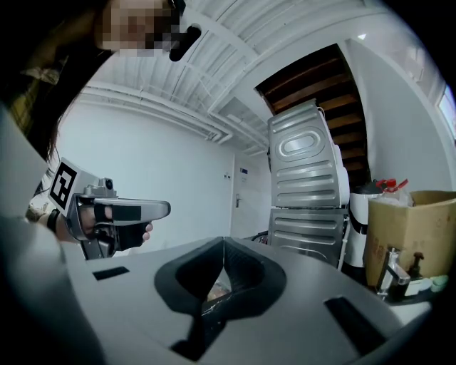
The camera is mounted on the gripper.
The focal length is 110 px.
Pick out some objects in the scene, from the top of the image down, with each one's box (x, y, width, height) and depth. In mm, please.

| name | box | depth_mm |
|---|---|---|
| silver metal appliance | [268, 99, 81, 168] | 580 |
| white door | [230, 156, 34, 82] | 2611 |

